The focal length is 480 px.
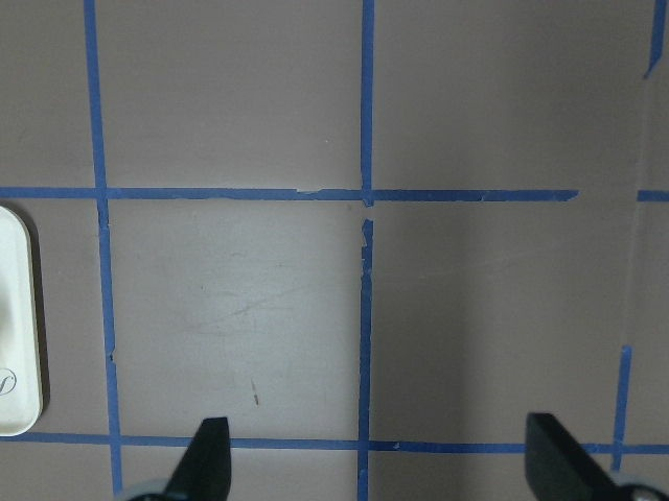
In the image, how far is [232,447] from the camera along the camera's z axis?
1.543ft

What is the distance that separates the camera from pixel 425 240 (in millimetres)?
437

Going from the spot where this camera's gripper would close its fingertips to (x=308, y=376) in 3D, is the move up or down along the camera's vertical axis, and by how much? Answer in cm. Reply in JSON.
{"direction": "down", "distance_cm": 6.2}

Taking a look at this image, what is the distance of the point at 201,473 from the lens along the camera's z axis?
11.7 centimetres

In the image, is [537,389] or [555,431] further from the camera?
[537,389]

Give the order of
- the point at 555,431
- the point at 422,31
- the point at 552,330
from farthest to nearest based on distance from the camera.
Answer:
the point at 552,330
the point at 422,31
the point at 555,431

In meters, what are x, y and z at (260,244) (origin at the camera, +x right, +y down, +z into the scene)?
(-0.071, -0.004, 0.441)

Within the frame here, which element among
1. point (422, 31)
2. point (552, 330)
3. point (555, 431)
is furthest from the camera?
point (552, 330)

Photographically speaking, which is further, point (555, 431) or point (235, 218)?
point (235, 218)

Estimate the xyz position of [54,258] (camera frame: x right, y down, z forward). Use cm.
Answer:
(-26.4, 0.8, 44.8)

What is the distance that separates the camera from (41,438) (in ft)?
1.555

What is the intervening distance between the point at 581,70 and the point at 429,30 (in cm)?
13.5

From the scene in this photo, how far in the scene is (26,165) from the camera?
43.6cm

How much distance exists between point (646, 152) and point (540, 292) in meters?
0.151

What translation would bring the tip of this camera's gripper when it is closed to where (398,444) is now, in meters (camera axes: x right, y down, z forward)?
(0.046, 0.129, 0.305)

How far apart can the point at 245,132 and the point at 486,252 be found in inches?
9.49

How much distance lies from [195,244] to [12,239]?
169 millimetres

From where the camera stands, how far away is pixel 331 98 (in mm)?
421

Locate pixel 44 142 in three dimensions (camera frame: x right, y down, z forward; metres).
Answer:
(-0.264, -0.096, 0.433)

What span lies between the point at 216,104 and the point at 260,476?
1.164ft

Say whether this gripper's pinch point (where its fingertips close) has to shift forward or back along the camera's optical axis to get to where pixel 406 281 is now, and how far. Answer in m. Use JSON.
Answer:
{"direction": "forward", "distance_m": 0.282}

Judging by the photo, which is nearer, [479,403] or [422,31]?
[422,31]

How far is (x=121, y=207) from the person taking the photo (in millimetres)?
439

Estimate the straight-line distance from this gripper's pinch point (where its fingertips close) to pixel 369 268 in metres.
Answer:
0.285

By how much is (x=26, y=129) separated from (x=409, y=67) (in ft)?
1.129

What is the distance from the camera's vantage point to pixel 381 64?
416mm

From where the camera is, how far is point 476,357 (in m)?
0.451
